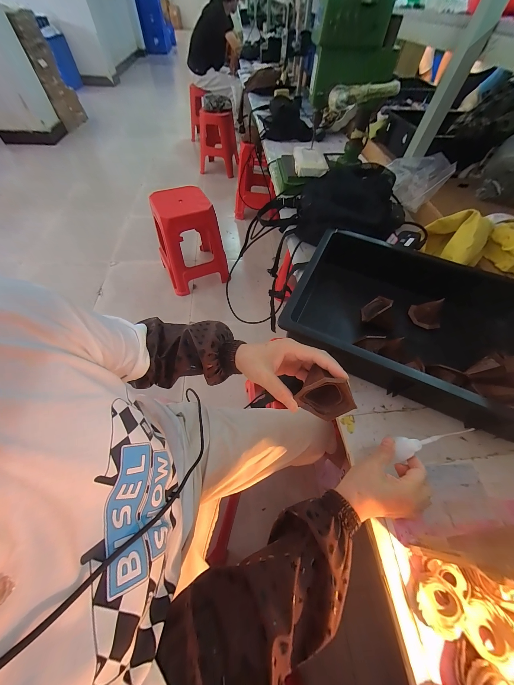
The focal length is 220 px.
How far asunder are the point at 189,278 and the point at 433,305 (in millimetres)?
1220

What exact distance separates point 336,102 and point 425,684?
3.506ft

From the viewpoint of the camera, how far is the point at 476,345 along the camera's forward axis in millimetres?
503

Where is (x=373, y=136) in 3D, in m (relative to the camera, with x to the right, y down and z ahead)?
(0.470, -0.830, 0.905)

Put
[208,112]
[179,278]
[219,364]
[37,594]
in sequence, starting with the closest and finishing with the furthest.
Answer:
[37,594], [219,364], [179,278], [208,112]

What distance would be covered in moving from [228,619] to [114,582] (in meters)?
0.133

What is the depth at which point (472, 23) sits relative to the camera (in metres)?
0.505

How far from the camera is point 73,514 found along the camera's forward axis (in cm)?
18.1

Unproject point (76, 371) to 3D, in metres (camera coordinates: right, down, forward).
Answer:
(-0.168, 0.027, 0.210)

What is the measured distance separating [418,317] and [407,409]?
0.207 m

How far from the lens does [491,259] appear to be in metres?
0.514

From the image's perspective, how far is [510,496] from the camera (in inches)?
12.91

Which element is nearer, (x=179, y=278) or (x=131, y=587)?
(x=131, y=587)

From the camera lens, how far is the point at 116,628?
172 millimetres

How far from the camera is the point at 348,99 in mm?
605

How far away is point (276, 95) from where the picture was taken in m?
1.255

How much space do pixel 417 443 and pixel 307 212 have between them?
0.565m

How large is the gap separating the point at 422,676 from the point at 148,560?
0.320 metres

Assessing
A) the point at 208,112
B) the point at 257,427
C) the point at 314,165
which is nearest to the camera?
the point at 257,427

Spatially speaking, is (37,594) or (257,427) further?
(257,427)

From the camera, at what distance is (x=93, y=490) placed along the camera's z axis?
0.196m

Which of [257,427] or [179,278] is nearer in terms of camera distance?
[257,427]

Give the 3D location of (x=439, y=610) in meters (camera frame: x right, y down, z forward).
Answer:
(0.214, 0.314, 0.263)
